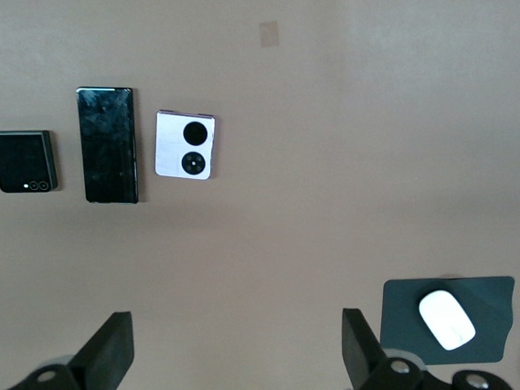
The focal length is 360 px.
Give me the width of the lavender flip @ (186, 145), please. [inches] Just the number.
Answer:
3.0
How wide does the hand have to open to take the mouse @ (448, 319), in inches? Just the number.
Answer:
2.3
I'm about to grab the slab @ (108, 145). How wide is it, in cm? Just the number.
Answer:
7.3
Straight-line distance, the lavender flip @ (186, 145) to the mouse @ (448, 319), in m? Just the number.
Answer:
0.469
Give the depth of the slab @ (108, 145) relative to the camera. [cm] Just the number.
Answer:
47.1
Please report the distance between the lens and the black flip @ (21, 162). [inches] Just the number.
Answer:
18.7
